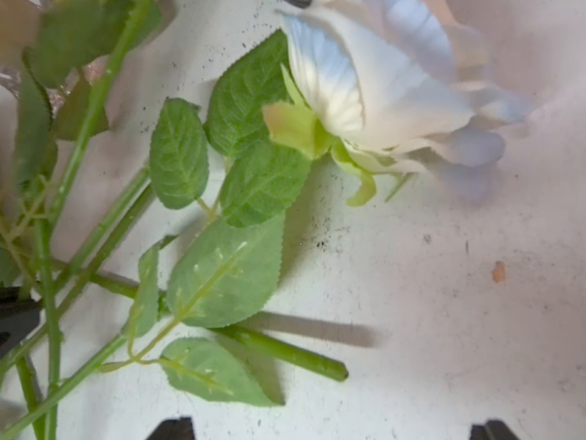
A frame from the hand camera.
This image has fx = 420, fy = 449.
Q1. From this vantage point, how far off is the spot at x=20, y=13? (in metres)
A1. around 0.248 m

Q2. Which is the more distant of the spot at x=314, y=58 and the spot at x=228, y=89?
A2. the spot at x=228, y=89

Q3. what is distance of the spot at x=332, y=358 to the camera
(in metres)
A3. around 0.168 m

